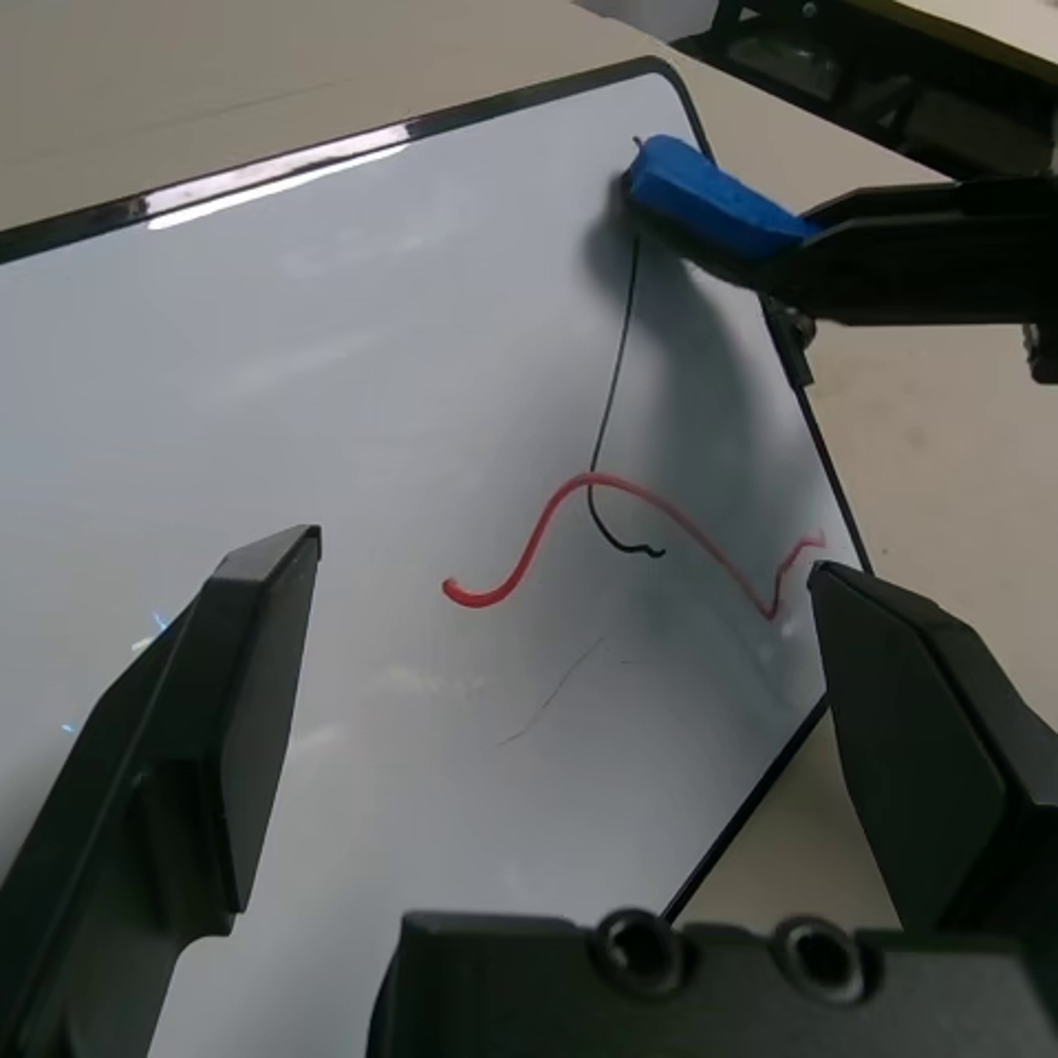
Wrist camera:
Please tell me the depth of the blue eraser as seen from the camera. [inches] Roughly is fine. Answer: 9
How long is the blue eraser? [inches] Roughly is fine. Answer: 2
